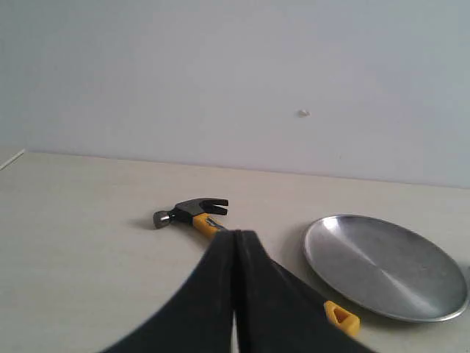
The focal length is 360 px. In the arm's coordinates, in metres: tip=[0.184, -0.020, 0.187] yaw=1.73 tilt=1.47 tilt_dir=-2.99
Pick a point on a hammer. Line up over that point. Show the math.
Hammer: at (192, 213)
Going straight down, the gripper lands: below the image
Error right in the image ≈ -0.039 m
Error up in the image ≈ 0.330 m
Image right, in the arm's axes = (cos(yaw), sin(yaw)) = (cos(1.73), sin(1.73)) = (-0.159, 0.987)
Image up, in the arm's axes = (-sin(yaw), cos(yaw)) = (-0.987, -0.159)
Move = error right · image right + error up · image up = -0.039 · (-0.159, 0.987) + 0.330 · (-0.987, -0.159) = (-0.320, -0.091) m
Target = tip + move = (0.184, -0.020) + (-0.320, -0.091) = (-0.136, -0.111) m
Distance to move = √((-0.320)² + (-0.091)²) = 0.333 m
Lined up before the move (within 0.02 m)? 0.333 ≥ 0.02, so no
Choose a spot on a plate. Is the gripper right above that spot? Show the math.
Plate: at (383, 265)
Going straight down, the gripper lands: below the image
Error right in the image ≈ 0.217 m
Error up in the image ≈ 0.271 m
Image right, in the arm's axes = (cos(yaw), sin(yaw)) = (cos(1.73), sin(1.73)) = (-0.159, 0.987)
Image up, in the arm's axes = (-sin(yaw), cos(yaw)) = (-0.987, -0.159)
Move = error right · image right + error up · image up = 0.217 · (-0.159, 0.987) + 0.271 · (-0.987, -0.159) = (-0.302, 0.171) m
Target = tip + move = (0.184, -0.020) + (-0.302, 0.171) = (-0.118, 0.151) m
Distance to move = √((-0.302)² + 0.171²) = 0.347 m
Lined up (within 0.02 m)? 0.347 ≥ 0.02, so no
